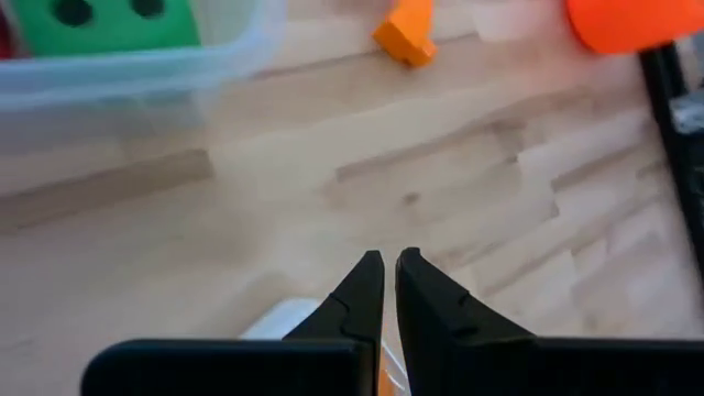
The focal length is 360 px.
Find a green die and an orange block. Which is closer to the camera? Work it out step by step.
Green die: pixel (67, 26), depth ≈ 17.0 cm
Orange block: pixel (402, 34), depth ≈ 31.8 cm
Comparison: 17.0 < 31.8
Closer: green die
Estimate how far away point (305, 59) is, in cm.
30.8
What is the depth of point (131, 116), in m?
0.25
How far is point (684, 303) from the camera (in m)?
0.54
